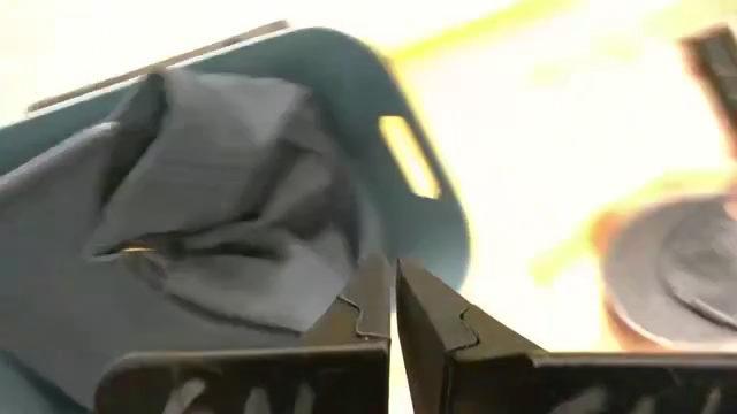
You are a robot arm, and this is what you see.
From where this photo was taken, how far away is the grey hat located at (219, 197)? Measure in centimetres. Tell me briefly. That's 19.6 cm.
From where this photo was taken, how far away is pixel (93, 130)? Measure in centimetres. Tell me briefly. That's 16.5 cm.
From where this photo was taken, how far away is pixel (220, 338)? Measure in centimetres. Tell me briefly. That's 21.9 cm.
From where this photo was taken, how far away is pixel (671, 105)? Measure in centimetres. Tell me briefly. That's 45.7 cm.
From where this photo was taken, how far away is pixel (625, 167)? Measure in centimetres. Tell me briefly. That's 42.4 cm.
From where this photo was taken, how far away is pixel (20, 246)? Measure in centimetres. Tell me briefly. That's 18.6 cm.
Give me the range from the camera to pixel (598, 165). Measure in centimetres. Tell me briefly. Approximately 41.3 cm.
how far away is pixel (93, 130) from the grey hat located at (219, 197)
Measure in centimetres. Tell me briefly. ~6.1 cm
